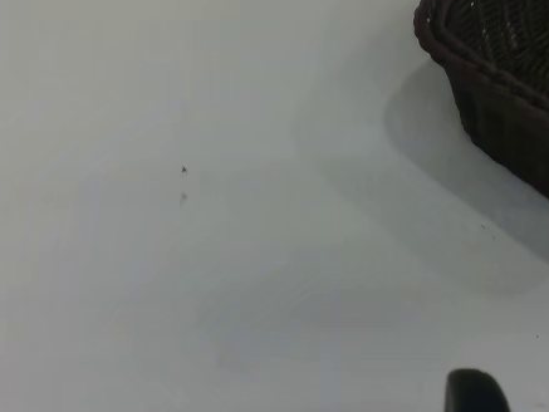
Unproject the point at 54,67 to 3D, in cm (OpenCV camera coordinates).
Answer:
(-15.1, -9.5, 55.5)

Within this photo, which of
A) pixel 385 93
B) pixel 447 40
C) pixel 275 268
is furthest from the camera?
pixel 385 93

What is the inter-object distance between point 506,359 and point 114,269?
0.239 m

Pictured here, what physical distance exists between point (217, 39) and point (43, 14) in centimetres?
12.8

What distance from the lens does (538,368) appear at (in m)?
0.424

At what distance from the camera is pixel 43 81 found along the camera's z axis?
1.805 ft

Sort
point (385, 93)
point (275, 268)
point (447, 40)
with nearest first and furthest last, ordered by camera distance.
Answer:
point (447, 40)
point (275, 268)
point (385, 93)

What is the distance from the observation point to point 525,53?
1.610ft

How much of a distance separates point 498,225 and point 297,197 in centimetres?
12.7

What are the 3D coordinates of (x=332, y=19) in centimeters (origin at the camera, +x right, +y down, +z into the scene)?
(4.2, -13.4, 56.2)

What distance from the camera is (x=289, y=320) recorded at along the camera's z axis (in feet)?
1.477

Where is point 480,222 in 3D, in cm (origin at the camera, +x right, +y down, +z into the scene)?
(12.8, 1.0, 47.3)

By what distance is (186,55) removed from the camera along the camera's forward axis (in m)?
0.554

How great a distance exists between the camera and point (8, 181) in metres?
0.512

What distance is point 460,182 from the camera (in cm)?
48.9

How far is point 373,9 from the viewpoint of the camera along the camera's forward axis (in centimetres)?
56.5

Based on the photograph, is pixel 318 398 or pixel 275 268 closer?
pixel 318 398

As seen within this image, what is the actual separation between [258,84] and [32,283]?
19.7cm

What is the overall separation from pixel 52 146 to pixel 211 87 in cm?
11.2

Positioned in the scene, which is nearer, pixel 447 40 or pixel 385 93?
pixel 447 40

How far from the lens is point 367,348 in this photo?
438mm

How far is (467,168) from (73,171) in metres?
0.255
